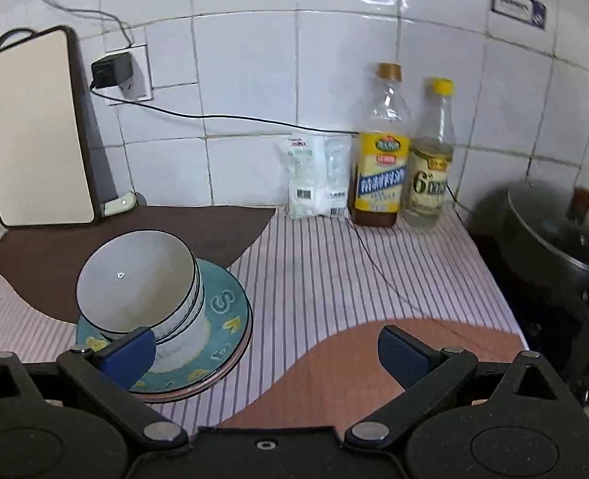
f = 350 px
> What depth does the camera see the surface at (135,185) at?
60.1 cm
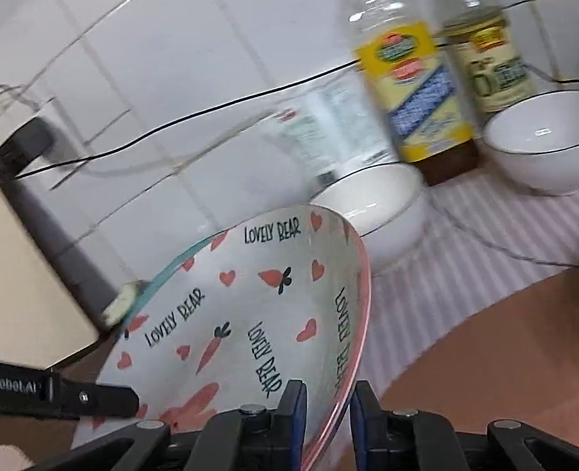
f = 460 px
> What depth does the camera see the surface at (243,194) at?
56.6 cm
